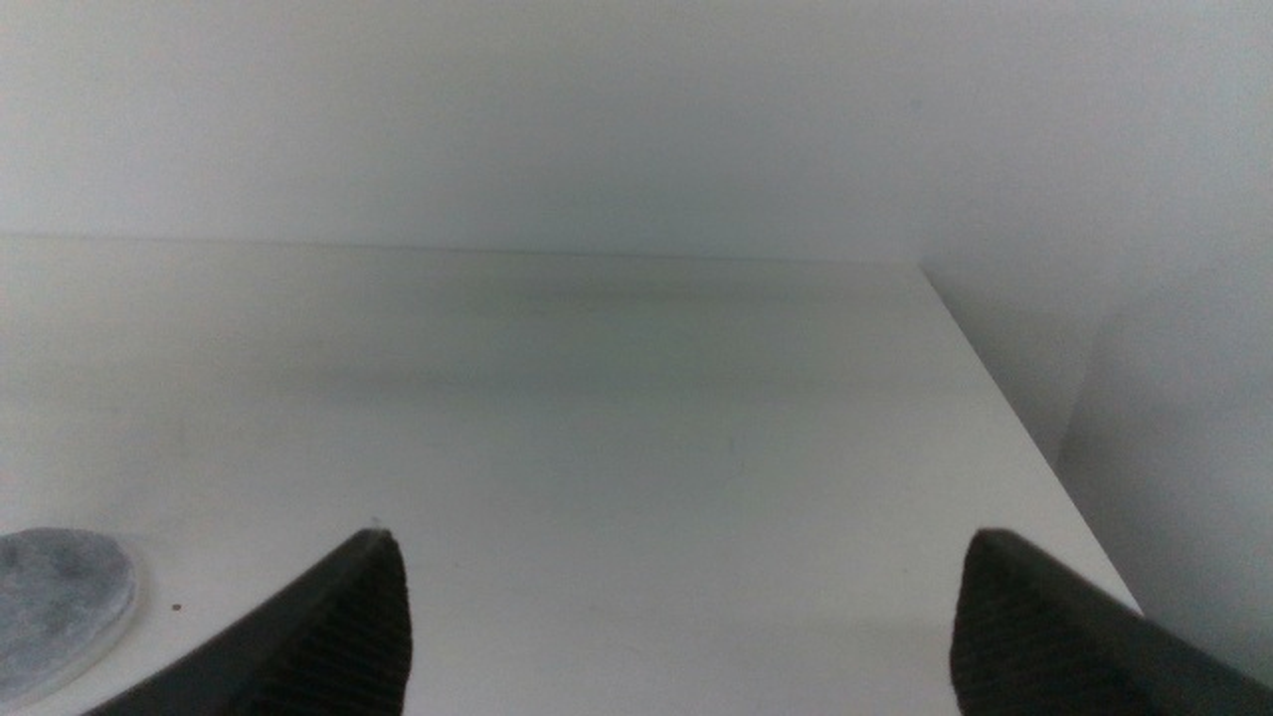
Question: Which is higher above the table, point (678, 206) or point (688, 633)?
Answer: It's point (678, 206).

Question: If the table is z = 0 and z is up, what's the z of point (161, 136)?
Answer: Its height is 3.1 in.

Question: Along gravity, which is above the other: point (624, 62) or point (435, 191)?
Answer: Point (624, 62) is higher.

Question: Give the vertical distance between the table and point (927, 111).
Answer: It's 4.5 in up.

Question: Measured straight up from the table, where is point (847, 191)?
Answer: Its height is 2.3 in.

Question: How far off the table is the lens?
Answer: The camera is at 9.7 in.

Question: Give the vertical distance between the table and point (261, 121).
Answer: It's 3.6 in up.

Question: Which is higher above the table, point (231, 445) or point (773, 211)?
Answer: Point (773, 211) is higher.

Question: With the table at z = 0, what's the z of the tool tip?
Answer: The tips are 6.3 in up.

